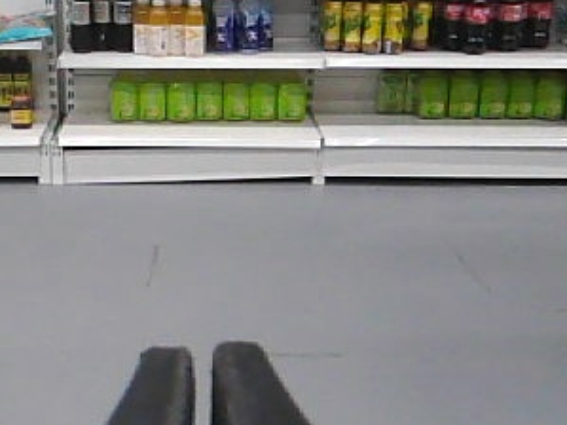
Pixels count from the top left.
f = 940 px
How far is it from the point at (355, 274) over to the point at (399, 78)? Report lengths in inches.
42.1 inches
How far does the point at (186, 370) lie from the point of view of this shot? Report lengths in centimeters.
10.9 centimeters
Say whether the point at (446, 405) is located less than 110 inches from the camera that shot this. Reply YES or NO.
YES
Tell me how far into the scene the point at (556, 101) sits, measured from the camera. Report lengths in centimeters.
340.4 centimeters
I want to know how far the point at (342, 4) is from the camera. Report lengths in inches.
123.9 inches
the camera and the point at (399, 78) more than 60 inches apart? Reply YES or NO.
YES
